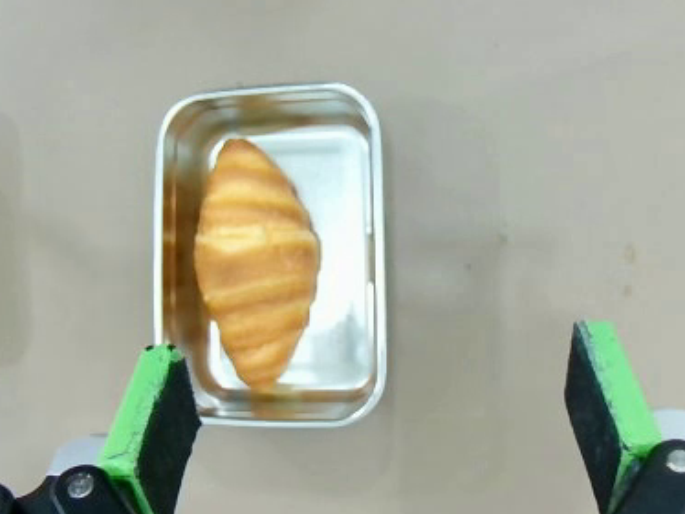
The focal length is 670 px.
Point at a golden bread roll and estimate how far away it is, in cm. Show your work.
Location: (255, 246)
Edges: (256, 147), (256, 386)
Apparent span = 386 - 147 = 239 px
Real span ~ 13.9 cm
Distance = focal length * real span / apparent span = 670 * 13.9 / 239 = 39.0 cm
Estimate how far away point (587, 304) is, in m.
0.378
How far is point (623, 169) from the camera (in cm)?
38.6
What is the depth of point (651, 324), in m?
0.371
